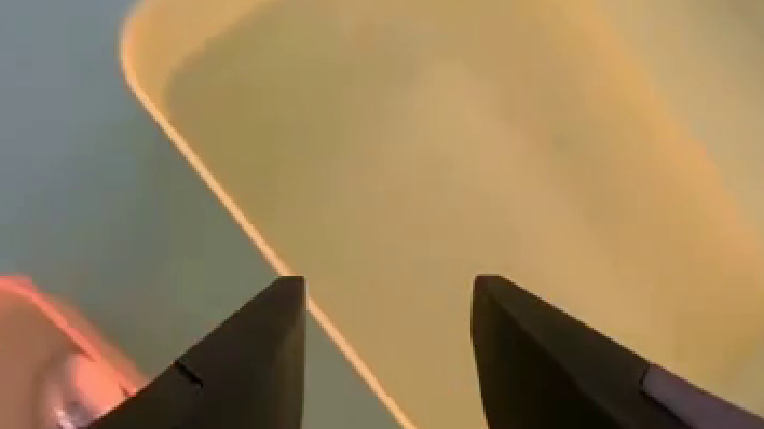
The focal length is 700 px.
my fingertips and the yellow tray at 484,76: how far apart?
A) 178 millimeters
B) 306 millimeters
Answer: A
